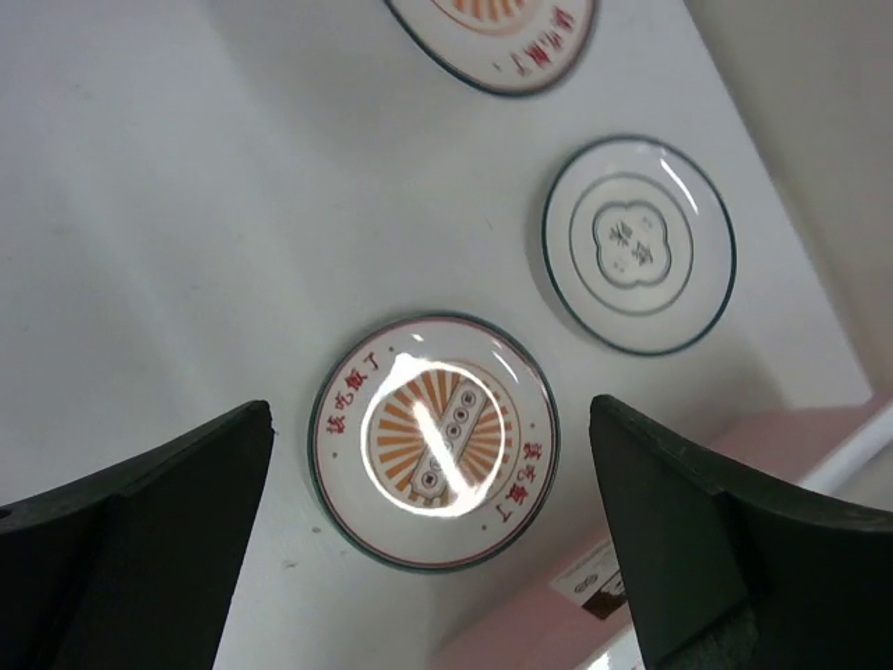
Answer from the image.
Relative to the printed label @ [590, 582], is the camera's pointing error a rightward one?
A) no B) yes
A
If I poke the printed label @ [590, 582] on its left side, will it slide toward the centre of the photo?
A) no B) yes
A
